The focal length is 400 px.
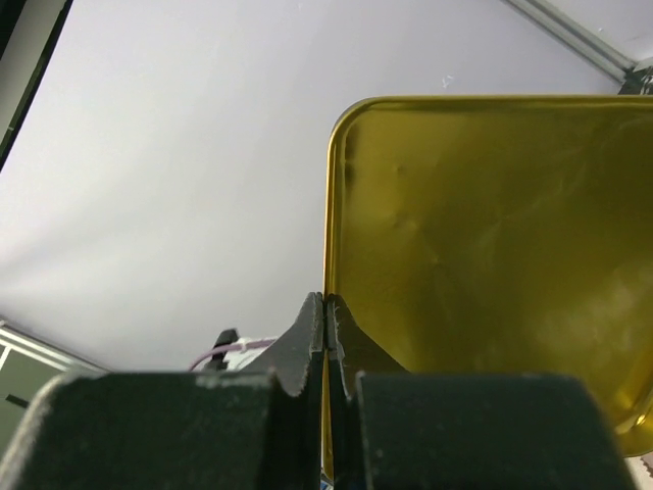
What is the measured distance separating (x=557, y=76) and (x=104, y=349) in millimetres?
1061

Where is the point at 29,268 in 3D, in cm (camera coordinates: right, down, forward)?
(-59.6, 3.9, 78.1)

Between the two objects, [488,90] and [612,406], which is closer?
[612,406]

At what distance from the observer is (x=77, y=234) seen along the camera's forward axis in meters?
0.774

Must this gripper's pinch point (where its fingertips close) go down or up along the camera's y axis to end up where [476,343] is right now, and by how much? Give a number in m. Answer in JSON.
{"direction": "down", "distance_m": 0.020}

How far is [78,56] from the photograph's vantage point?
710 millimetres

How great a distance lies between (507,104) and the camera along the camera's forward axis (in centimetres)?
11.9

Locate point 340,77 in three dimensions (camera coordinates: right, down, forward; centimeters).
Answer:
(1.8, -32.1, 74.3)

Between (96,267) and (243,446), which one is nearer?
(243,446)

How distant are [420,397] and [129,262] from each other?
86.1 centimetres

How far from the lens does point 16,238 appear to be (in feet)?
2.520

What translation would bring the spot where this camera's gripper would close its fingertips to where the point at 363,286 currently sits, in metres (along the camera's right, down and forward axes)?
(0.014, -0.006, -0.002)

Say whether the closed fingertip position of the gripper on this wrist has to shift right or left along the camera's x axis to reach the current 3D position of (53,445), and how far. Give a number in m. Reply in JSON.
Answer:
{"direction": "left", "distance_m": 0.019}

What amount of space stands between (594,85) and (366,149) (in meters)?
0.870

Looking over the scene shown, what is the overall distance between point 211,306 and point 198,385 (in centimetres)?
82.6

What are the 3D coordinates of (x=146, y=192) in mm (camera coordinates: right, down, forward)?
(-355, -110, 765)

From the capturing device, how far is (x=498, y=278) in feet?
0.500

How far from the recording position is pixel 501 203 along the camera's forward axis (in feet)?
0.453

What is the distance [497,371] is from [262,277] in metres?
0.673

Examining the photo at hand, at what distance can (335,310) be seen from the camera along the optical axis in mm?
119

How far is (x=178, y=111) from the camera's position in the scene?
2.424 ft

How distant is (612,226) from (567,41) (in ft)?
2.609

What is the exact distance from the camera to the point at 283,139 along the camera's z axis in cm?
76.0

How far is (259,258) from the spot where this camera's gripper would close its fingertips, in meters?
0.669

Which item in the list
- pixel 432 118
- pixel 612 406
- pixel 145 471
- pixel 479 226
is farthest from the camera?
pixel 612 406

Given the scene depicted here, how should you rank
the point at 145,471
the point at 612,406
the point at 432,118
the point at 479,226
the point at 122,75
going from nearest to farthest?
the point at 145,471 → the point at 432,118 → the point at 479,226 → the point at 612,406 → the point at 122,75
